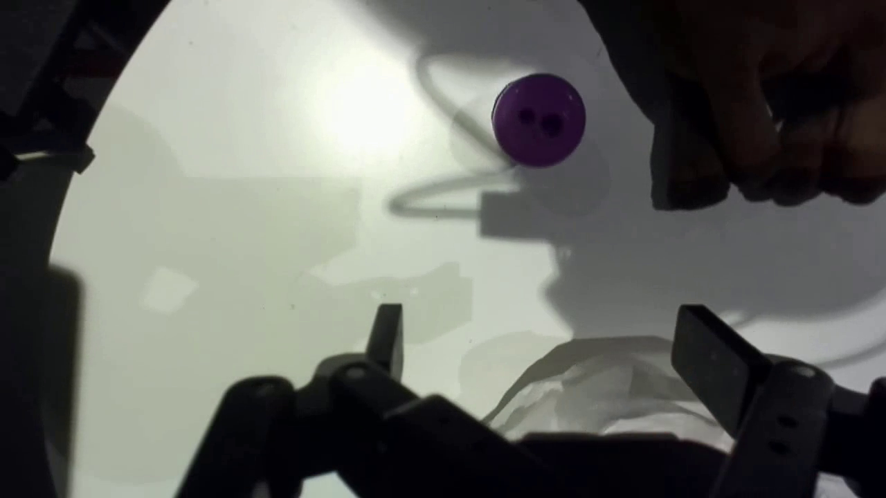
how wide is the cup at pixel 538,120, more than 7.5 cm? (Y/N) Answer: N.
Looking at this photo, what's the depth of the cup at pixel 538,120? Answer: ~251 mm.
